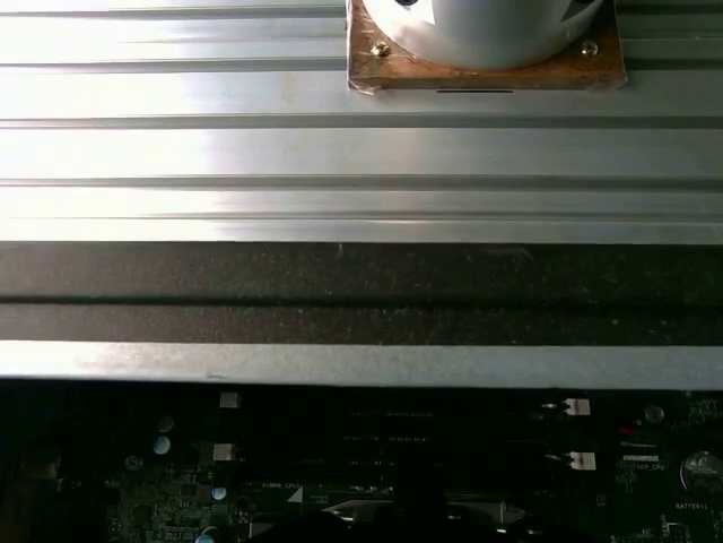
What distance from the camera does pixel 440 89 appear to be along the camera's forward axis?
261 mm

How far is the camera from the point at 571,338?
57 millimetres

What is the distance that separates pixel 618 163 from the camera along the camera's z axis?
0.250m

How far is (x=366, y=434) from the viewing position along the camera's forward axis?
0.194 meters

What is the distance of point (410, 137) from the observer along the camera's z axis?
25.6 cm

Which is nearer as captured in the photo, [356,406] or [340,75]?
[356,406]

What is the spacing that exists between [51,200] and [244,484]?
19.5cm

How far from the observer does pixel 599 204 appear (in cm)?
24.5

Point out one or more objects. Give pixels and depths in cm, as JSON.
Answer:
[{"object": "ribbed metal table", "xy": [362, 148], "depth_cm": 25.5}]

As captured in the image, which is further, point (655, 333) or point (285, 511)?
point (285, 511)

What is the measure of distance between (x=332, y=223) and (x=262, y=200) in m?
0.042

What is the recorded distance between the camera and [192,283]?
0.193ft

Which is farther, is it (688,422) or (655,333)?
(688,422)

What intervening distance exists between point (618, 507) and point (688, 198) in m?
0.169

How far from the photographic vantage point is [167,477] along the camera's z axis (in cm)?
19.3

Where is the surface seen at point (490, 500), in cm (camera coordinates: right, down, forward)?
(5.4, 9.3, 18.5)

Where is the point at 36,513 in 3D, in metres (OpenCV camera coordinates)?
(-0.134, 0.097, 0.181)

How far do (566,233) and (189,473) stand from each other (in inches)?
8.73
